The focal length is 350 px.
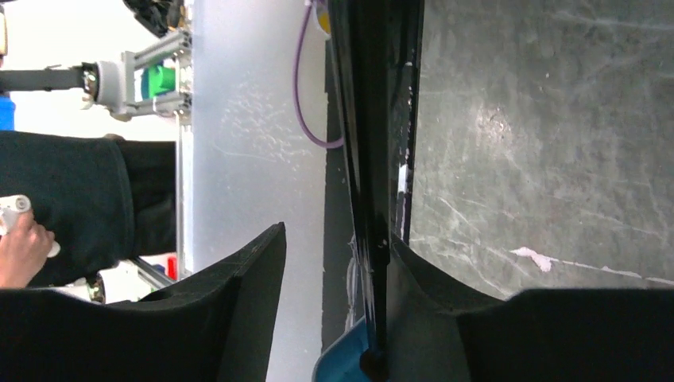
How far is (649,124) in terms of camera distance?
238mm

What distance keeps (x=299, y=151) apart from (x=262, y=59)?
0.168 meters

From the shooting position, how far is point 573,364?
0.029 metres

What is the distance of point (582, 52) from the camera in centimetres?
26.2

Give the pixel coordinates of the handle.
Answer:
(367, 159)

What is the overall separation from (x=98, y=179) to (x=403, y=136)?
0.893 metres

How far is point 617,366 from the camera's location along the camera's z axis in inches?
1.14

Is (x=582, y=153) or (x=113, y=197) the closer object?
(x=582, y=153)

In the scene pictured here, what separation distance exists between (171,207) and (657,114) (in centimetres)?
107.4

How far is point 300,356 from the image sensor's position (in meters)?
0.496

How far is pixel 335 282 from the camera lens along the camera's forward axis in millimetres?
441

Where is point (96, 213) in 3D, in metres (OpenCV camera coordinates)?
(-0.647, 0.064, 0.897)

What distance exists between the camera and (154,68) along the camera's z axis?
0.798 m

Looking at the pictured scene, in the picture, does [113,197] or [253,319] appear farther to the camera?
[113,197]

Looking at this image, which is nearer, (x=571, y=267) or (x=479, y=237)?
(x=571, y=267)

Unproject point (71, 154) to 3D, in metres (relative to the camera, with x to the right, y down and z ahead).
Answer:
(-0.697, -0.089, 0.877)

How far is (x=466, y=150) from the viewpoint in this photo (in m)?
0.326

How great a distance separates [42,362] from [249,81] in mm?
568
